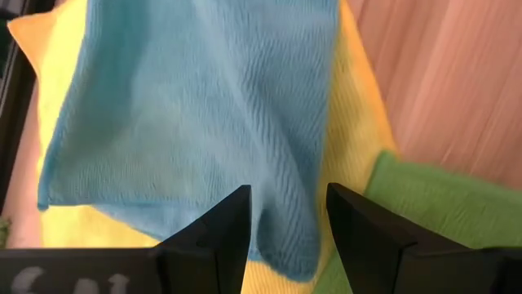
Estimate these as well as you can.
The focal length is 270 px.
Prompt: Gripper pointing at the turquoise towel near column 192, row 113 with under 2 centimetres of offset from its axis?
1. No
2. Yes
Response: 1

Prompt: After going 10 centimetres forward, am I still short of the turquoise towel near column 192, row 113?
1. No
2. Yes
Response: 1

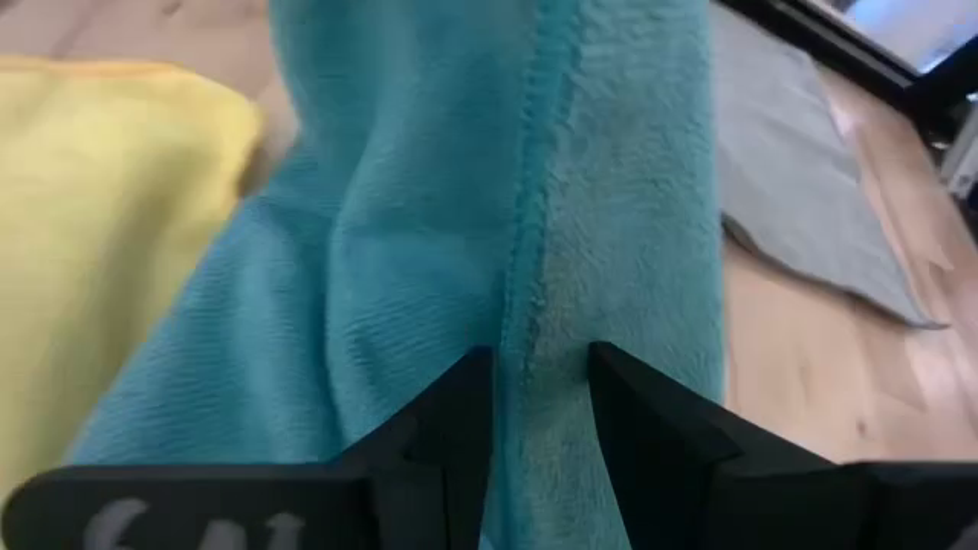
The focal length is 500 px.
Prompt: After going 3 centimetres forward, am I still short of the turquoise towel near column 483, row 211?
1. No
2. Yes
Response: 1

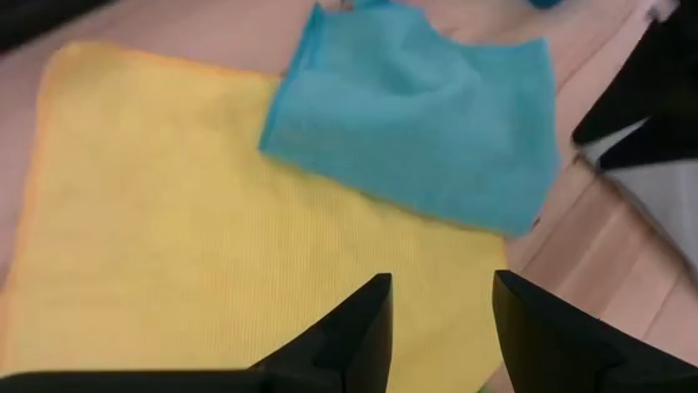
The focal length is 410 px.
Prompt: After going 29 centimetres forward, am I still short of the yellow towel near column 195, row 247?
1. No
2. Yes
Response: 1

